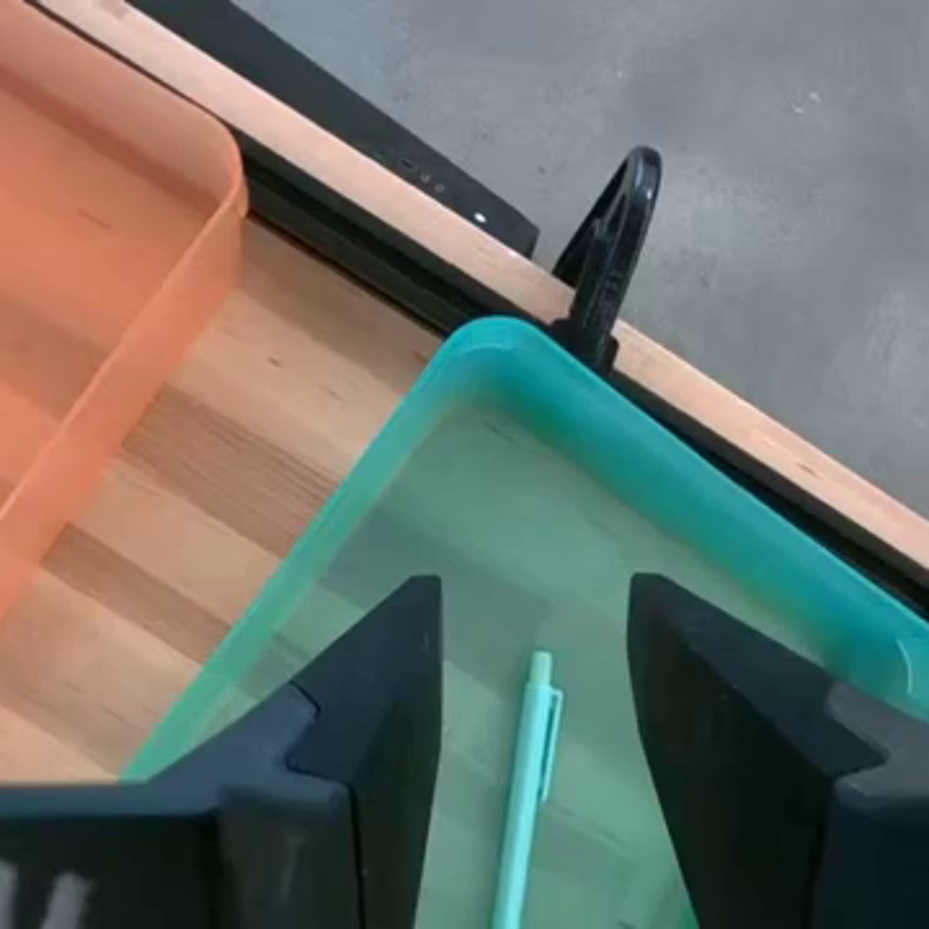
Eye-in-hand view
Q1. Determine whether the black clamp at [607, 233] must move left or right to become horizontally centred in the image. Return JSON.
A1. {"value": "left"}

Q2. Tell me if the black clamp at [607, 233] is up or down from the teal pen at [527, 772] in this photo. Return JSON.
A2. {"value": "up"}

